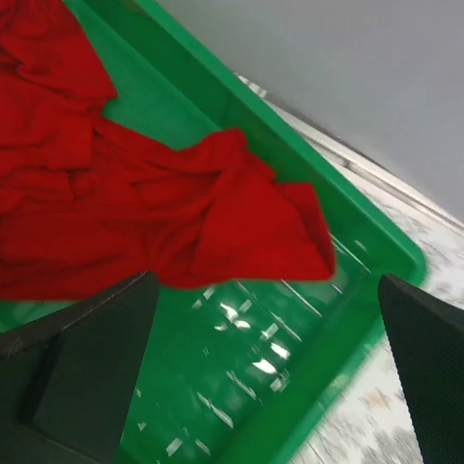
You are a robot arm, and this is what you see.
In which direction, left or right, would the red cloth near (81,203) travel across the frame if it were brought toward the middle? Right.
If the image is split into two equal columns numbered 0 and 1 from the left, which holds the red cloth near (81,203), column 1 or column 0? Column 0.
